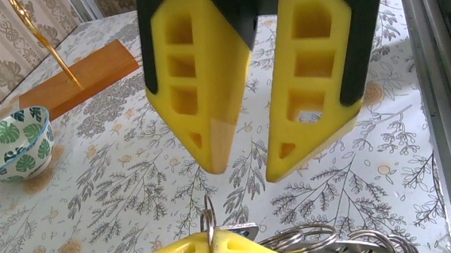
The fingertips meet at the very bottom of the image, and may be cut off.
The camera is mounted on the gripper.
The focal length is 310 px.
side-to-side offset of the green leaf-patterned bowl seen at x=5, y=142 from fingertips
left 287 millimetres
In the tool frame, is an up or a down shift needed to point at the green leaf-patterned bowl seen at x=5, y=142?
down
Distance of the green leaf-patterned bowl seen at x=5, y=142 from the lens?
434 millimetres
